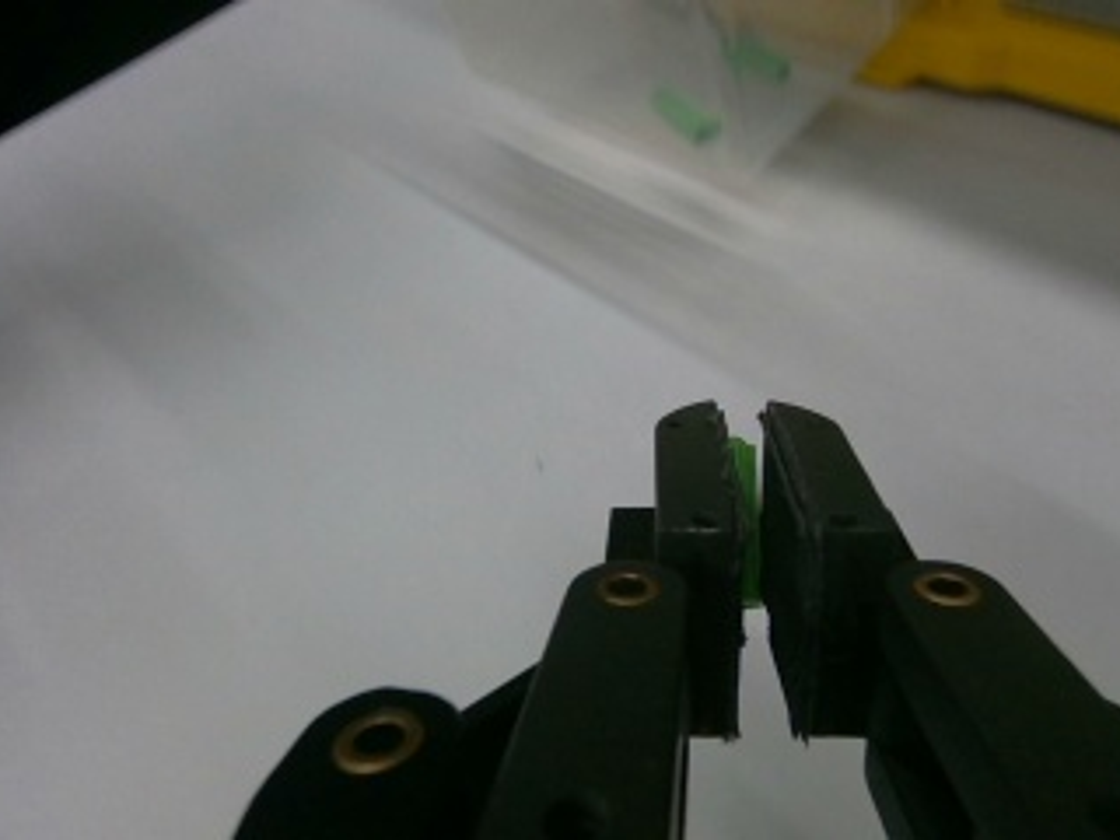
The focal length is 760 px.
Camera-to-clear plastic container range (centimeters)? 17.3
